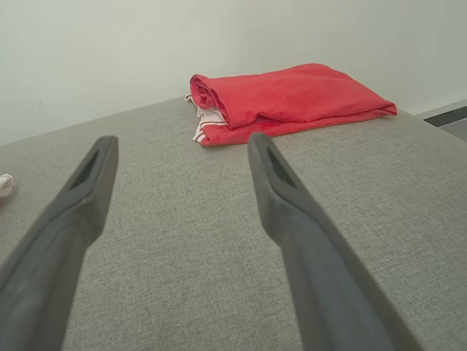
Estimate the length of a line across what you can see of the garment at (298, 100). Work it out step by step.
Actual span ≈ 20.6 cm
Edges: (198, 111), (375, 93)
Apparent span = √((375 - 198)² + (111 - 93)²) = 178 px
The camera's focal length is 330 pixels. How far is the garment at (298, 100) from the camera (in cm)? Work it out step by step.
Depth = focal length × actual span / apparent span = 330 × 20.6 / 178 = 38.2 cm
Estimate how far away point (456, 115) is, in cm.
81.9
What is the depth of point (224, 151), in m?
0.332
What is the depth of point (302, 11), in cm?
64.9
